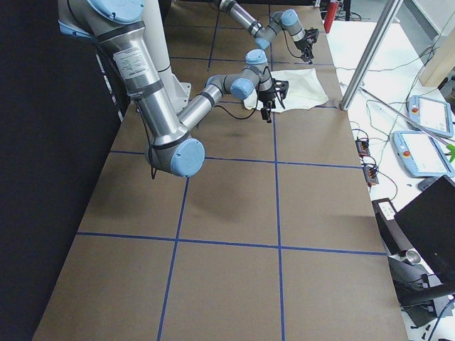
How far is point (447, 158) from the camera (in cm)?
135.0
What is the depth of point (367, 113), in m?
1.57
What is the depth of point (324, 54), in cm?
176.2
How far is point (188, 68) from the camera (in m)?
1.65
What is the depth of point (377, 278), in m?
0.94
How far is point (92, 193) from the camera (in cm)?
114.8
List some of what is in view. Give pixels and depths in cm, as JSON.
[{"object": "metal reacher grabber tool", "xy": [450, 152], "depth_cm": 132.8}, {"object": "aluminium frame post", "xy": [366, 61], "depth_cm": 119.0}, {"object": "black monitor", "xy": [429, 219], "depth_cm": 86.0}, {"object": "metal cup", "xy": [414, 256], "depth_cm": 106.3}, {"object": "wooden board", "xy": [441, 65], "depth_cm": 160.0}, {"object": "red fire extinguisher", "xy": [332, 12], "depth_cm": 196.9}]
